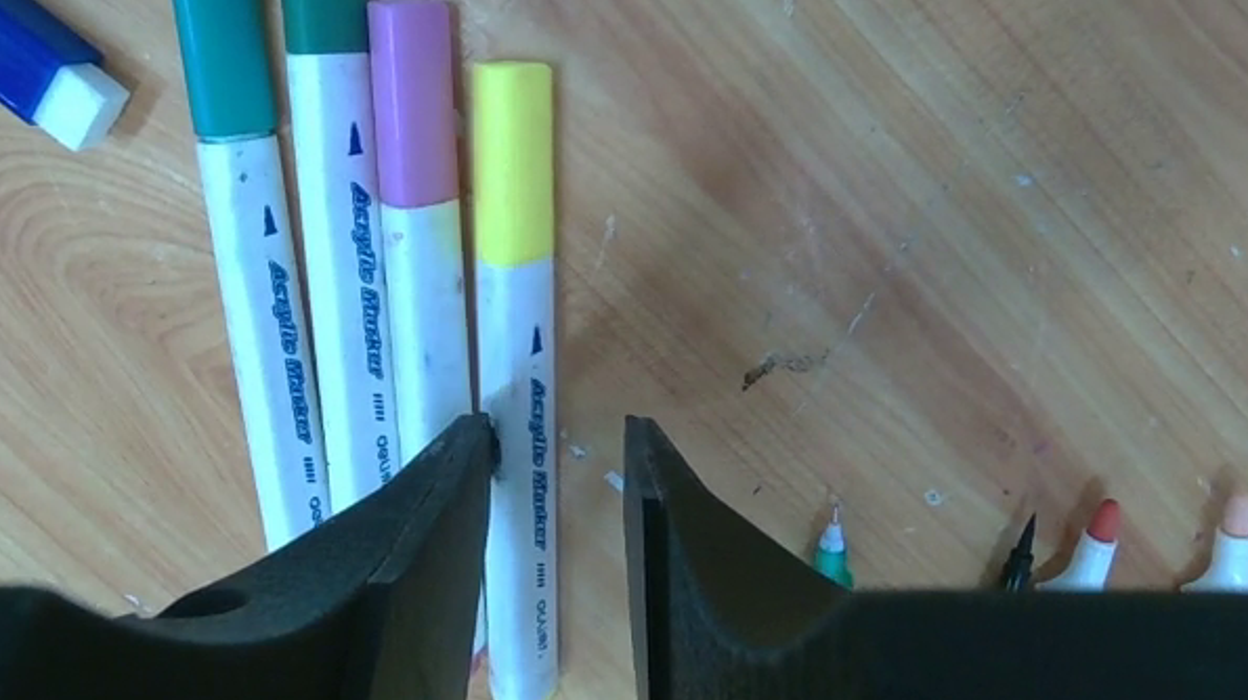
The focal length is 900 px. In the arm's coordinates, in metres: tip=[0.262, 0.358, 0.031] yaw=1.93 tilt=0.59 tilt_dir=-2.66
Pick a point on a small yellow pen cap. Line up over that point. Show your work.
Small yellow pen cap: pixel (510, 84)
Spot straight below the gripper: (558, 427)
Offset right in the picture: about -0.006 m
Offset up in the picture: about 0.057 m
Picture right, in the arm's axes = (cos(yaw), sin(yaw)) = (cos(1.93), sin(1.93)) = (-0.352, 0.936)
Picture up, in the arm's axes = (-sin(yaw), cos(yaw)) = (-0.936, -0.352)
Move = offset right * picture right + offset up * picture up = -0.006 * (-0.352, 0.936) + 0.057 * (-0.936, -0.352) = (-0.051, -0.026) m
New position = tip + move = (0.262, 0.358) + (-0.051, -0.026) = (0.211, 0.332) m
Length of the move = sqrt((-0.051)^2 + (-0.026)^2) = 0.057 m
Lined up to begin with (within 0.02 m)? 0.057 >= 0.02, so no
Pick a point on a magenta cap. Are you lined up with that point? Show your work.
Magenta cap: pixel (412, 22)
Spot straight below the gripper: (558, 427)
Offset right in the picture: about -0.020 m
Offset up in the picture: about 0.065 m
Picture right, in the arm's axes = (cos(yaw), sin(yaw)) = (cos(1.93), sin(1.93)) = (-0.352, 0.936)
Picture up, in the arm's axes = (-sin(yaw), cos(yaw)) = (-0.936, -0.352)
Move = offset right * picture right + offset up * picture up = -0.020 * (-0.352, 0.936) + 0.065 * (-0.936, -0.352) = (-0.054, -0.042) m
New position = tip + move = (0.262, 0.358) + (-0.054, -0.042) = (0.208, 0.316) m
Length of the move = sqrt((-0.054)^2 + (-0.042)^2) = 0.068 m
Lined up (within 0.02 m)? 0.068 >= 0.02, so no
